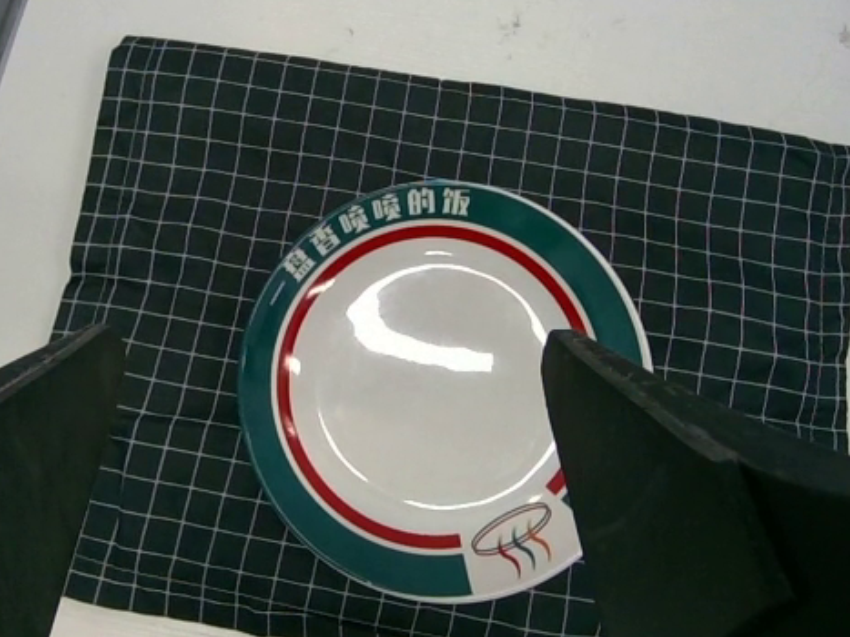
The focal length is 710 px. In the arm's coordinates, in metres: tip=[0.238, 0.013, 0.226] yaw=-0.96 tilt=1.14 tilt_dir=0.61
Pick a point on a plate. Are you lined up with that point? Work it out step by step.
Plate: pixel (421, 414)
Going straight down, the gripper lands at: (350, 404)
Error right in the image ≈ 0.035 m
Error up in the image ≈ -0.005 m
Image right, in the arm's axes = (cos(yaw), sin(yaw)) = (cos(-0.96), sin(-0.96)) = (0.574, -0.819)
Image up, in the arm's axes = (-sin(yaw), cos(yaw)) = (0.819, 0.574)
Move = error right × image right + error up × image up = 0.035 × (0.574, -0.819) + (-0.005) × (0.819, 0.574) = (0.016, -0.032) m
New position = tip + move = (0.238, 0.013) + (0.016, -0.032) = (0.254, -0.019) m
Distance to move = √(0.016² + (-0.032)²) = 0.036 m
Lined up (within 0.02 m)? 0.036 ≥ 0.02, so no
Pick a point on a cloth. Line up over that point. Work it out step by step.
Cloth: pixel (186, 179)
Going straight down, the gripper lands at: (350, 404)
Error right in the image ≈ -0.088 m
Error up in the image ≈ 0.118 m
Image right, in the arm's axes = (cos(yaw), sin(yaw)) = (cos(-0.96), sin(-0.96)) = (0.574, -0.819)
Image up, in the arm's axes = (-sin(yaw), cos(yaw)) = (0.819, 0.574)
Move = error right × image right + error up × image up = -0.088 × (0.574, -0.819) + 0.118 × (0.819, 0.574) = (0.046, 0.140) m
New position = tip + move = (0.238, 0.013) + (0.046, 0.140) = (0.284, 0.153) m
Distance to move = √(0.046² + 0.140²) = 0.147 m
Lined up before moving (within 0.02 m)? 0.147 ≥ 0.02, so no
